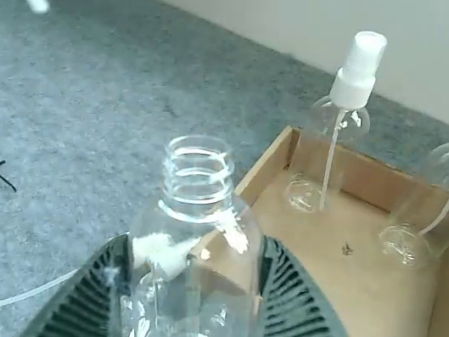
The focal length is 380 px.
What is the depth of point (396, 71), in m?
0.416
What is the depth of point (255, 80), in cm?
43.7
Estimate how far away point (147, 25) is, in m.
0.507
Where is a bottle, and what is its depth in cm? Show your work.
Location: (339, 119)
Opposite edges: (311, 108), (363, 134)
Apparent span = sqrt((363 - 311)^2 + (134 - 108)^2) = 58 px
True span ≈ 3.8 cm
Depth = focal length * true span / apparent span = 380 * 3.8 / 58 = 24.9 cm
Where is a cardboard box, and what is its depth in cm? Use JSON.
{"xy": [405, 316], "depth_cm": 25.0}
